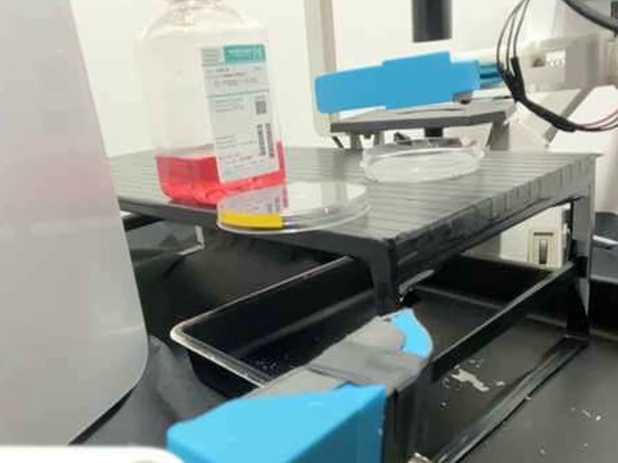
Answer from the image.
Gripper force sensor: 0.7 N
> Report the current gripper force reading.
The gripper force sensor reads 0.7 N.
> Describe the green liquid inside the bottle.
The liquid in the bottle is not green; it is a clear pinkish-red and fills only the lower part.
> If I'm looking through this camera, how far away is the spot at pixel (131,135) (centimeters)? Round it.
113 cm.
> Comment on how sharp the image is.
The image is somewhat soft, and the small print on the label is hard to read.
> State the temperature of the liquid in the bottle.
I can't tell the liquid's temperature from a photo.
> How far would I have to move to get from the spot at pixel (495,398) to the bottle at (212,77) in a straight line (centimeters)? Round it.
29 cm.
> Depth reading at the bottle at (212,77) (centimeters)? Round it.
39 cm.
